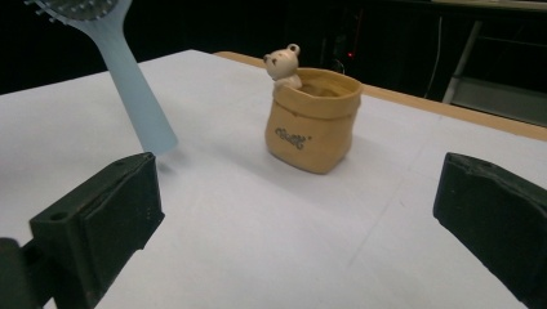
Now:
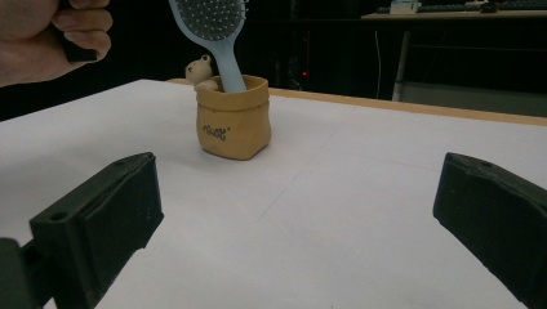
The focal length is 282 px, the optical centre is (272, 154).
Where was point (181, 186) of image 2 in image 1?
[249, 199]
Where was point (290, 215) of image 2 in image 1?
[387, 266]
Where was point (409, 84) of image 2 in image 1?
[468, 80]
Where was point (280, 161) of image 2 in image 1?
[362, 182]
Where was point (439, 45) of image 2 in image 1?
[514, 40]
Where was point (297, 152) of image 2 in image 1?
[380, 172]
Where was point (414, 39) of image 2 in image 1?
[485, 30]
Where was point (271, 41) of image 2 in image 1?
[322, 16]
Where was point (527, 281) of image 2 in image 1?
on the gripper
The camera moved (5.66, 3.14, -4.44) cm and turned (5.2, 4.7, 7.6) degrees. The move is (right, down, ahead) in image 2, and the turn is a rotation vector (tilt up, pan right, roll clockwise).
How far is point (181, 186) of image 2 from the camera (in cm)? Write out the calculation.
Same point in image 1: (249, 199)
Lens distortion: small
With the camera's turn undone = (249, 199) rotated by (-5.2, -4.7, -7.6) degrees = (233, 231)
Shift in x = 233 - 181 = 52 px
Pixels from centre = 233 - 272 = -39 px
Depth = (focal length * move right - pixels from centre * move ahead) / shift = (282 * 5.66 - (-39) * (-4.44)) / 52 = (1596.12 - 173.16) / 52 = 1422.96 / 52 = 27.4 cm
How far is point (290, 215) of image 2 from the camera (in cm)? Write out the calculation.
Same point in image 1: (387, 266)
Lens distortion: small
With the camera's turn undone = (387, 266) rotated by (-5.2, -4.7, -7.6) degrees = (380, 277)
Shift in x = 380 - 290 = 90 px
Pixels from centre = 380 - 272 = 108 px
Depth = (focal length * move right - pixels from centre * move ahead) / shift = (282 * 5.66 - 108 * (-4.44)) / 90 = (1596.12 - (-479.52)) / 90 = 2075.64 / 90 = 23.1 cm
